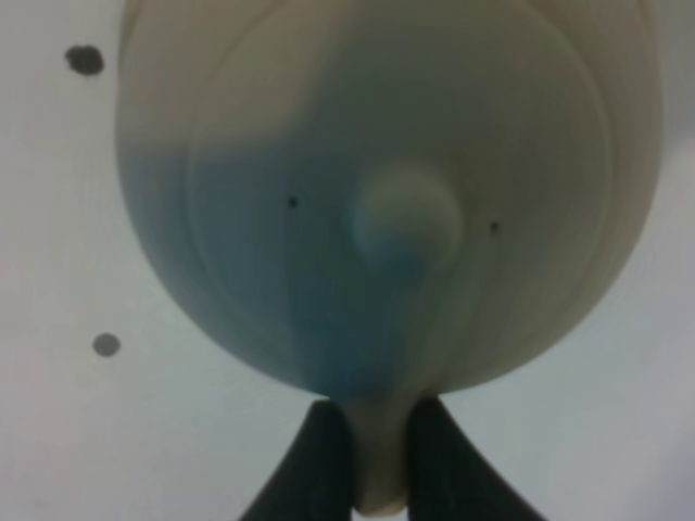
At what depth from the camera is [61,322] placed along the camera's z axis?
17.4 centimetres

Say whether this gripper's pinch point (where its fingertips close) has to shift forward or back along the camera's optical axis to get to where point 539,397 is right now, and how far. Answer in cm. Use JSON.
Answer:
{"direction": "forward", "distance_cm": 7.0}

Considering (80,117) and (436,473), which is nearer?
(436,473)

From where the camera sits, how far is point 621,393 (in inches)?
7.39

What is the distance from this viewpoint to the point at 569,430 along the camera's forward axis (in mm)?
194

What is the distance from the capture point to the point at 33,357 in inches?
7.02

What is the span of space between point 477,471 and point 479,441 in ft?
0.373

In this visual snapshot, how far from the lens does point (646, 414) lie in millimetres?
190

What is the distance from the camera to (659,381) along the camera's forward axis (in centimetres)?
18.6

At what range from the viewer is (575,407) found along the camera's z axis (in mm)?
190

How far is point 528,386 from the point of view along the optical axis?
7.39 inches

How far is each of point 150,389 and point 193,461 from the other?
27 millimetres

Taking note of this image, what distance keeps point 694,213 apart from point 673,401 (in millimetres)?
57

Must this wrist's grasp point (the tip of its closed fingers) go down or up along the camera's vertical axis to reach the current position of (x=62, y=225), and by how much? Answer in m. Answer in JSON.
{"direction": "up", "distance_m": 0.040}

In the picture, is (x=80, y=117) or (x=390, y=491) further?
(x=80, y=117)

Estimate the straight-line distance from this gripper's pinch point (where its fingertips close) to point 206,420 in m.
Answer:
0.081

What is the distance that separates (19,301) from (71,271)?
17 mm

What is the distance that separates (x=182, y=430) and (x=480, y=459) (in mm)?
119

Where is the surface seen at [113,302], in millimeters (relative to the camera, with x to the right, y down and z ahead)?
(-60, 10, 171)

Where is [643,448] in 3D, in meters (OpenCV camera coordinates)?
(0.088, 0.055, 0.195)

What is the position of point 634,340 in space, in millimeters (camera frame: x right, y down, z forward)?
(79, 21, 180)

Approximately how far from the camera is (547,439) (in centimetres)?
19.5

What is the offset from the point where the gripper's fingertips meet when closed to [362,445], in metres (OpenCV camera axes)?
(-0.002, 0.000, -0.010)

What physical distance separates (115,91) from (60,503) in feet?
0.415
